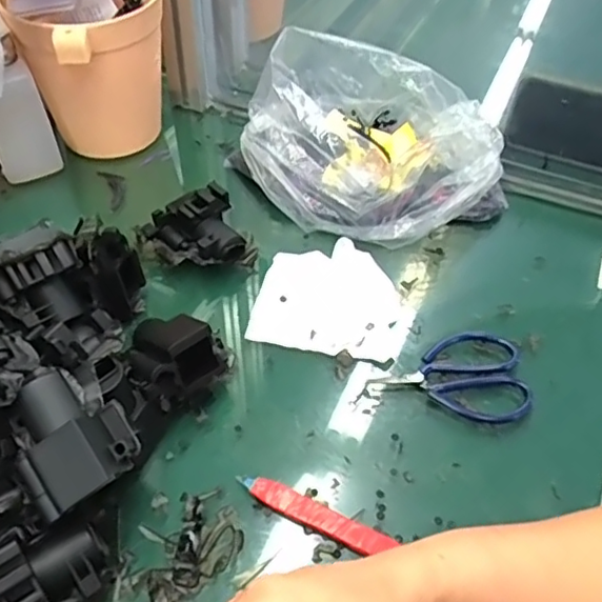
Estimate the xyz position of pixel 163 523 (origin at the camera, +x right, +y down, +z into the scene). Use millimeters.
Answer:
(-85, 138, 388)

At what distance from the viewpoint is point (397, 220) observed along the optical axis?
0.560 metres

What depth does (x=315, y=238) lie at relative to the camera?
57.1 centimetres

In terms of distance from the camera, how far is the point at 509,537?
12.15 inches

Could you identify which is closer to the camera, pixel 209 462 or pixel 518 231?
pixel 209 462

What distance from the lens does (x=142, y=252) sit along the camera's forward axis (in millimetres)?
544

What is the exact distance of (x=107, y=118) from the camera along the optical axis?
60.4cm

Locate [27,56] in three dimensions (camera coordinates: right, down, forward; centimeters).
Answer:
(-24.2, -21.7, 55.6)

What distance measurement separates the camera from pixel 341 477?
40.9cm

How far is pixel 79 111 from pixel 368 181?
0.283 m

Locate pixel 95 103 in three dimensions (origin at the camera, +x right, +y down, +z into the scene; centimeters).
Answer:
(-19.2, -18.4, 58.3)

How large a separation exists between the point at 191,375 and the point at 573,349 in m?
0.292

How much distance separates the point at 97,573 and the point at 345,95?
45.2 centimetres

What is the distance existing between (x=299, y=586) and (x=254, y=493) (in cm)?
14.7

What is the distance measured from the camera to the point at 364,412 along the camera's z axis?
44.3 cm

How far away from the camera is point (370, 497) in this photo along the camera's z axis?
400 mm

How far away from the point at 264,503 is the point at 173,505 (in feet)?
0.190

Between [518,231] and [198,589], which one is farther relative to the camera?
[518,231]

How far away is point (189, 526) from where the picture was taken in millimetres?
381

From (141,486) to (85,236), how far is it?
0.601 feet

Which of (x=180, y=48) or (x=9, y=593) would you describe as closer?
(x=9, y=593)

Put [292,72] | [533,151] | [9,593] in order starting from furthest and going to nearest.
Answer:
[533,151], [292,72], [9,593]

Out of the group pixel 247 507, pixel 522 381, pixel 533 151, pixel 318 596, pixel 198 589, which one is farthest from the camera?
pixel 533 151
